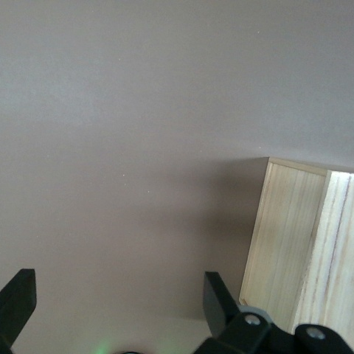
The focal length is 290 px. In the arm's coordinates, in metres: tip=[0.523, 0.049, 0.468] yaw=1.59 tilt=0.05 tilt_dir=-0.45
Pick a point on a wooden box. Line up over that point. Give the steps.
Wooden box: at (313, 250)
Going straight down, the gripper lands at: (137, 180)
Offset right in the image: about 0.270 m
Offset up in the image: about -0.083 m
Image right, in the arm's axes = (cos(yaw), sin(yaw)) = (cos(1.59), sin(1.59)) = (-0.019, 1.000)
Image up, in the arm's axes = (-sin(yaw), cos(yaw)) = (-1.000, -0.019)
Move = offset right * image right + offset up * image up = 0.270 * (-0.019, 1.000) + (-0.083) * (-1.000, -0.019) = (0.078, 0.272) m
Target = tip + move = (0.523, 0.049) + (0.078, 0.272) = (0.601, 0.321) m
Length of the move = sqrt(0.078^2 + 0.272^2) = 0.283 m
Lined up before the move (within 0.02 m)? 0.283 >= 0.02, so no
